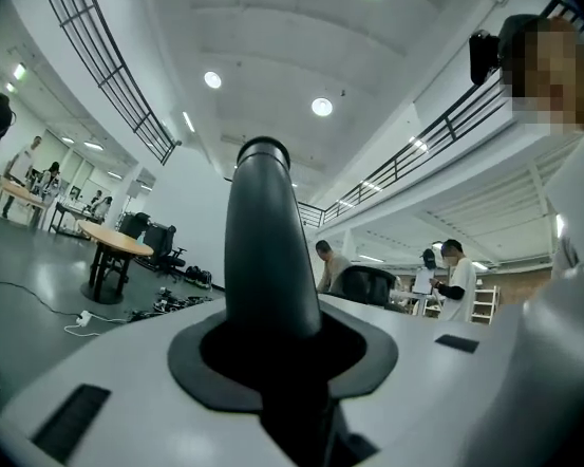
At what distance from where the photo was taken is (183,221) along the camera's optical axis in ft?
12.41

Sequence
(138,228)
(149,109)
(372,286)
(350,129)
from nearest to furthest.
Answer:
(372,286), (138,228), (149,109), (350,129)

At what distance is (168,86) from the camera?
275.6 centimetres

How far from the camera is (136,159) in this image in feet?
9.12

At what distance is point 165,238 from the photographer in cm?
307.4

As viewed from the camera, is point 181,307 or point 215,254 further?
point 215,254

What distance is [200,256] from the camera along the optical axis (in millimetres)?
3792

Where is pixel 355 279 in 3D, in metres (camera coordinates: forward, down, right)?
(0.726, 0.218, 0.297)

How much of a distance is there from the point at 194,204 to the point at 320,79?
475.3cm

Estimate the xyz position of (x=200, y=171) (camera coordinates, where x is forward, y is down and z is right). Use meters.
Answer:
(4.101, -1.808, -2.727)

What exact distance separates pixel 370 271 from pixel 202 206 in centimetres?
442.2

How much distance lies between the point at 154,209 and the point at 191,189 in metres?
1.24

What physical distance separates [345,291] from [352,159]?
515.8 cm

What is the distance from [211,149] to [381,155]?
23.392 ft

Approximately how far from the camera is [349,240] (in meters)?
3.71

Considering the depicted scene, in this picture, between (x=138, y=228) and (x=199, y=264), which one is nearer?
(x=138, y=228)

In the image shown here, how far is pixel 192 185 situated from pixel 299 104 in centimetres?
398.6

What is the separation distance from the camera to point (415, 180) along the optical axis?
6.217ft

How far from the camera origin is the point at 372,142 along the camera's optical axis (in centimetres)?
379.2

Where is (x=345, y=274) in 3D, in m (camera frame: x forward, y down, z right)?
(0.751, 0.197, 0.258)

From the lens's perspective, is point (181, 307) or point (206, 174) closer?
point (181, 307)

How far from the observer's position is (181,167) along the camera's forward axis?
397.6 cm

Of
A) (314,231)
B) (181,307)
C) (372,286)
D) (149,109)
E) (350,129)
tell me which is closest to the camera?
(372,286)
